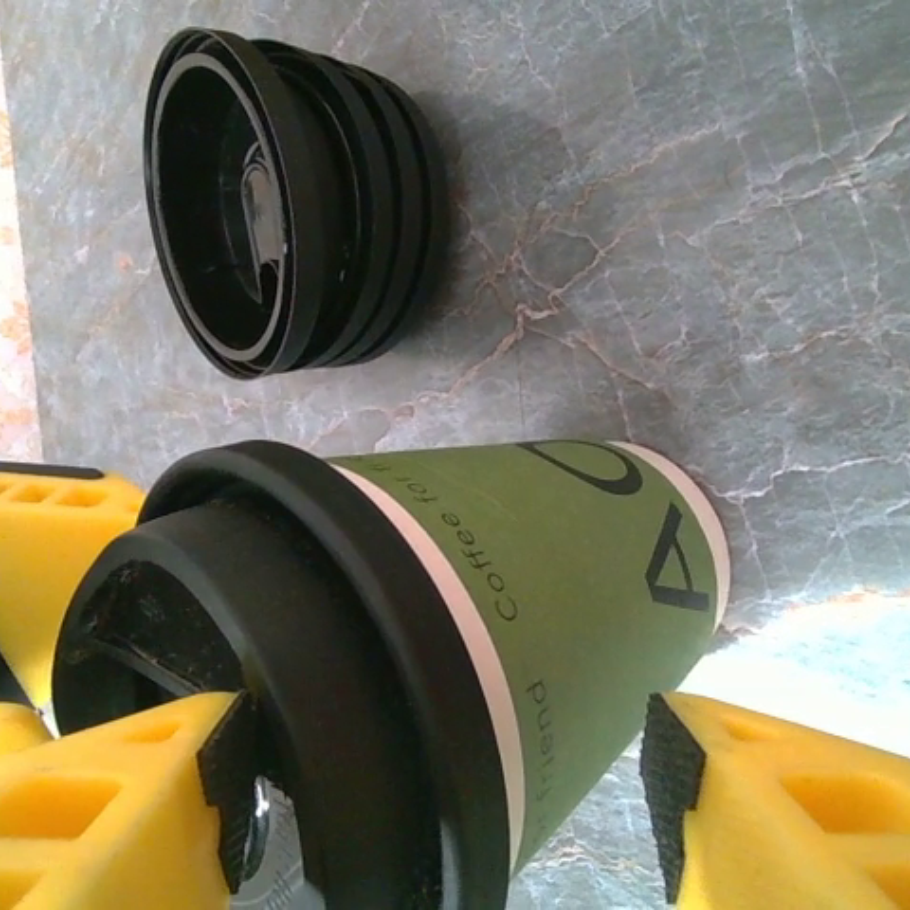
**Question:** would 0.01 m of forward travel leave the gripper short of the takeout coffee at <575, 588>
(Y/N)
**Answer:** Y

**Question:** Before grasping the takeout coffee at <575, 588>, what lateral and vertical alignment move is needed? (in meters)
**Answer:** right 0.019 m and up 0.003 m

